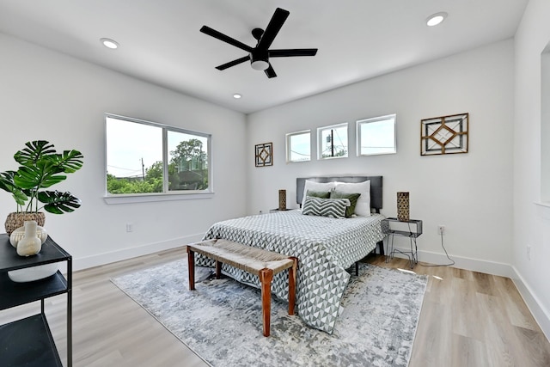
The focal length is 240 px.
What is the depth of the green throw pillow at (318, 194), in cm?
362.3
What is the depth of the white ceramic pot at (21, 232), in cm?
136.6
